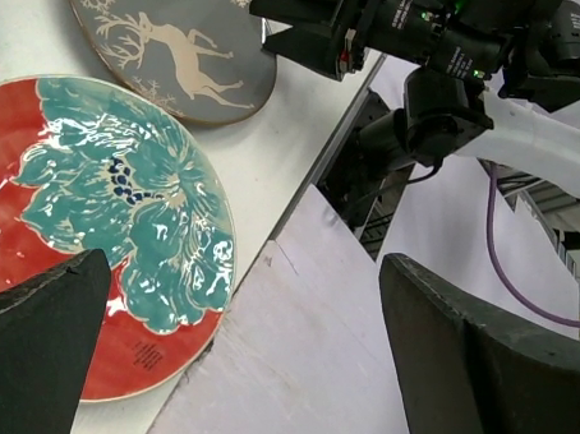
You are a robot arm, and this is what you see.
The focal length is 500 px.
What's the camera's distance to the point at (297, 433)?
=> 41.4 centimetres
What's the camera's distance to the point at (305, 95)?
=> 55.7 centimetres
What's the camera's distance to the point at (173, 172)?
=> 38.1 centimetres
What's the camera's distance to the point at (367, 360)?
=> 50.2 centimetres
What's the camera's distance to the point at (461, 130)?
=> 49.1 centimetres
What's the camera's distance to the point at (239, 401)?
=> 38.3 centimetres
